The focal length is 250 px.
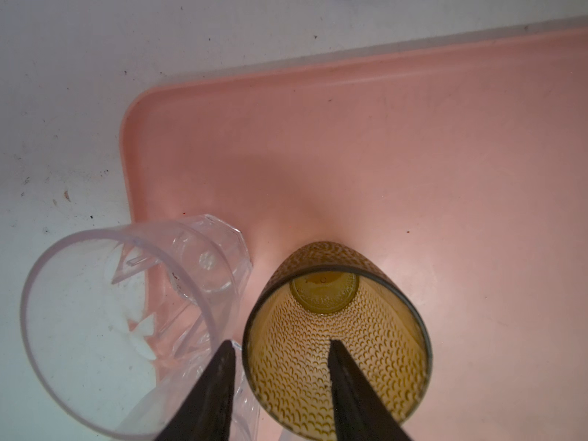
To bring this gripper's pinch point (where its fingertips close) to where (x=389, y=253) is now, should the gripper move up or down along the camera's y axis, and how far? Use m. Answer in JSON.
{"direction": "up", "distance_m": 0.029}

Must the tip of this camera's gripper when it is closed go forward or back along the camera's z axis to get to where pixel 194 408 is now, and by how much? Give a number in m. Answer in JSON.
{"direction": "back", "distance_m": 0.031}

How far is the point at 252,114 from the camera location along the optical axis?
0.160 metres

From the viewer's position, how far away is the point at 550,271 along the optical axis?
167 mm

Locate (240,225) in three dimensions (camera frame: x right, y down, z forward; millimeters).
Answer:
(-38, 3, 174)

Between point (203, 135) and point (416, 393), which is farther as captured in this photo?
point (203, 135)

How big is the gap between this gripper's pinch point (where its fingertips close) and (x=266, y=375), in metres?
0.025

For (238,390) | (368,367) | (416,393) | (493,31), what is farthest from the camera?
(238,390)

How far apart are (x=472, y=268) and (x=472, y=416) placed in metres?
0.107

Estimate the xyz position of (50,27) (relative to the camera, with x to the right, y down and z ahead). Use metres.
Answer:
(-0.170, -0.126, 0.161)

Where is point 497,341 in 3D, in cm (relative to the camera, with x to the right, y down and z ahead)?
(13.8, 7.7, 17.8)

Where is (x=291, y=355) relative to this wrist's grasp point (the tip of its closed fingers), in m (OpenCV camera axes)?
(0.004, 0.020, 0.042)

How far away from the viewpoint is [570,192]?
0.518 feet

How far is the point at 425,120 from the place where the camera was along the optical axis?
0.155 meters

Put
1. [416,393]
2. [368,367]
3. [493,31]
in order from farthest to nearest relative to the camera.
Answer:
1. [493,31]
2. [368,367]
3. [416,393]

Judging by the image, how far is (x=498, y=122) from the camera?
0.502ft

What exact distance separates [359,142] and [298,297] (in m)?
0.107

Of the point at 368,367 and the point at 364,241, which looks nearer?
the point at 368,367

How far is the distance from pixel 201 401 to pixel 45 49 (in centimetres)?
24.0

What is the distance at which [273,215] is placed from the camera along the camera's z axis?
171mm

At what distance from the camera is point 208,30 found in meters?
0.156

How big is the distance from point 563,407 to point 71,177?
0.387 metres

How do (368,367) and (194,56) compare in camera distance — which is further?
(194,56)

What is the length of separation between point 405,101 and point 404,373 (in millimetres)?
138

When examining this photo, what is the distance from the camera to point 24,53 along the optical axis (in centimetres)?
16.5

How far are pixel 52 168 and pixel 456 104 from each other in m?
0.284

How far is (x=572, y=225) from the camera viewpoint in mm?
161
